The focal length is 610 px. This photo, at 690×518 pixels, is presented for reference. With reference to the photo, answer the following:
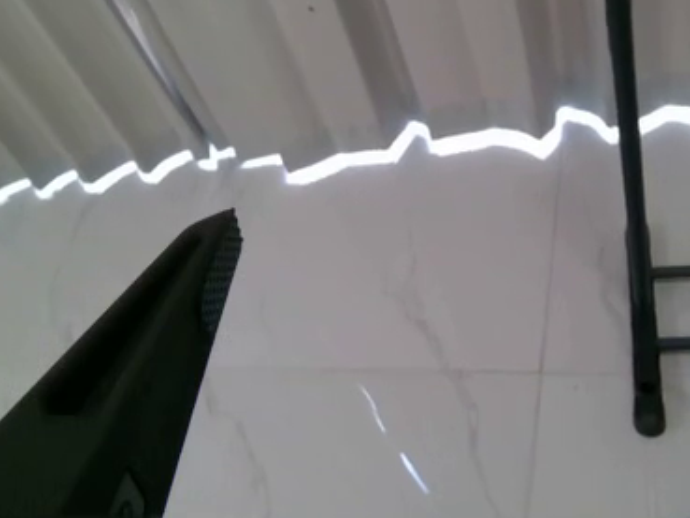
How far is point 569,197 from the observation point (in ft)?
3.636

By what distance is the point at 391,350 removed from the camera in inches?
40.59

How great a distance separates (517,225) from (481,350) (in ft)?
0.897

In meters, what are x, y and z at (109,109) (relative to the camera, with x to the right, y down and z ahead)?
(-0.600, -0.384, 1.629)

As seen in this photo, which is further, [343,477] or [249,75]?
[249,75]

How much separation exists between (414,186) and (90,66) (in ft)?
2.811

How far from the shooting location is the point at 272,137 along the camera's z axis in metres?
1.482

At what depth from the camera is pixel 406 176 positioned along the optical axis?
1302 mm

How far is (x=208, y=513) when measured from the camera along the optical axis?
94.7 centimetres

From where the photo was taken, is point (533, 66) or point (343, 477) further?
point (533, 66)

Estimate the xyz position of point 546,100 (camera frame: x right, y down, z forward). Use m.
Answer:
(0.407, -0.324, 1.198)

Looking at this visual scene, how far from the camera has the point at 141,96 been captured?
5.159 feet

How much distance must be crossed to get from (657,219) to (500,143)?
374mm

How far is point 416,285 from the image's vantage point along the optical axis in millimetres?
1106

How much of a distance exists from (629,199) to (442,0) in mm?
598

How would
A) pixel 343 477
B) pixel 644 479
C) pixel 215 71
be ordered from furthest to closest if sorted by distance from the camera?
pixel 215 71
pixel 343 477
pixel 644 479

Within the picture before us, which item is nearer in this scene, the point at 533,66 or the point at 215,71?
the point at 533,66

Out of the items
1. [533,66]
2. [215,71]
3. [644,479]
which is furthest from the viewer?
[215,71]

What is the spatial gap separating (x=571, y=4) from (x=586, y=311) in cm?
57.7

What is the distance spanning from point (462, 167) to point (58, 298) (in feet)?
3.094

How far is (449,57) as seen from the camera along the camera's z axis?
1208 mm

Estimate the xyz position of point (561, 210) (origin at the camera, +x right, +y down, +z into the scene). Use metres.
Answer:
(0.398, -0.090, 1.093)

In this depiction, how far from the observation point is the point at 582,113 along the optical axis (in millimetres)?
1215
